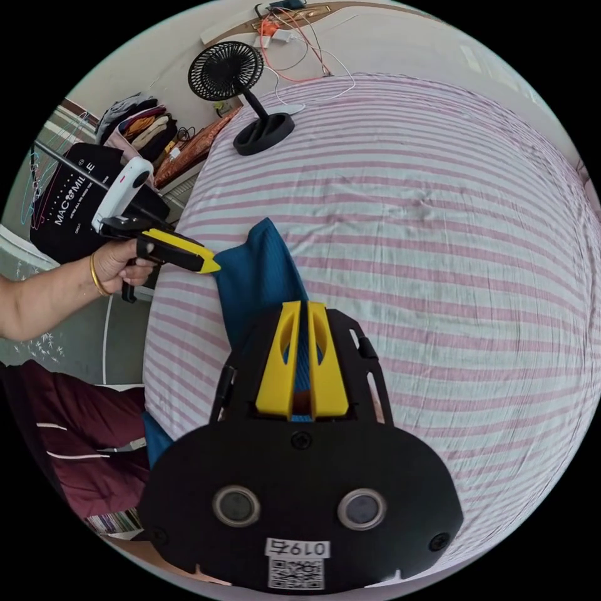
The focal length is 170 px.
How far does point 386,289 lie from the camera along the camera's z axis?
187mm

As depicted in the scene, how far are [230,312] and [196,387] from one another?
0.539ft

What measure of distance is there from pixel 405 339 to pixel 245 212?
330mm

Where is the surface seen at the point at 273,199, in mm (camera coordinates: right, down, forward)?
(-54, -186, 275)

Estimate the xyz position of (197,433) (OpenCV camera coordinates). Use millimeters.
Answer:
(-36, 44, 43)

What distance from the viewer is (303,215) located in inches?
9.72

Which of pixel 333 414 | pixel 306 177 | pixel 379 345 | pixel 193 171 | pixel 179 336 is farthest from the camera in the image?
pixel 193 171

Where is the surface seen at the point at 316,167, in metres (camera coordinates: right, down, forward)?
(0.022, -0.245, 0.255)

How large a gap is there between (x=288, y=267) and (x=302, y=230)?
0.214 feet

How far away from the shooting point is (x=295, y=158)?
0.278 metres

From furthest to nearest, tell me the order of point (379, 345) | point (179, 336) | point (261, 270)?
point (179, 336)
point (261, 270)
point (379, 345)

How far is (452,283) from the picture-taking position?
0.524ft

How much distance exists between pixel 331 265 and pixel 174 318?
0.323 meters

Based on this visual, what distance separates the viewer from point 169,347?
296 millimetres

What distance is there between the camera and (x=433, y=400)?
0.146m

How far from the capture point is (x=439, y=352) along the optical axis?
15.4 cm

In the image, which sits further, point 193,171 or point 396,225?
point 193,171

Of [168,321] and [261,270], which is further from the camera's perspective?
[168,321]

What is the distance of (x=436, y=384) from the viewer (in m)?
0.149

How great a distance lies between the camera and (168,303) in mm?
319

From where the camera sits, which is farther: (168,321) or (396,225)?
(168,321)

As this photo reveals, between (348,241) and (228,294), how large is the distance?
0.189m

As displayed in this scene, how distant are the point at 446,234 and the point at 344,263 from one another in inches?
5.72
